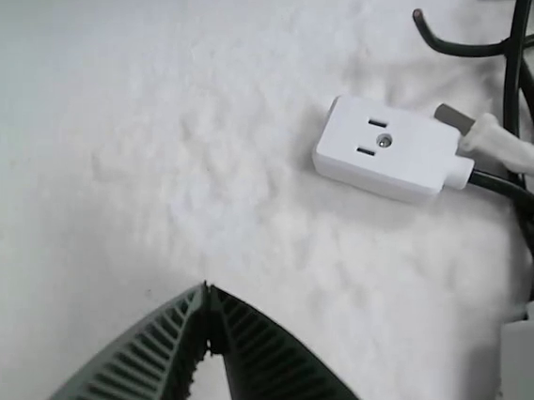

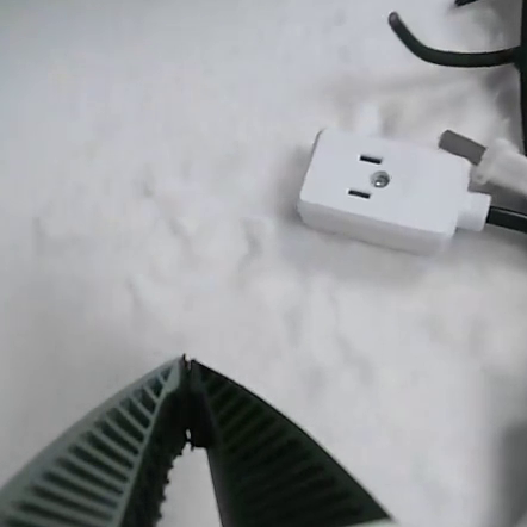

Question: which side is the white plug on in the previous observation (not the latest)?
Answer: Right

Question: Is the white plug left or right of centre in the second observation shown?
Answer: Right

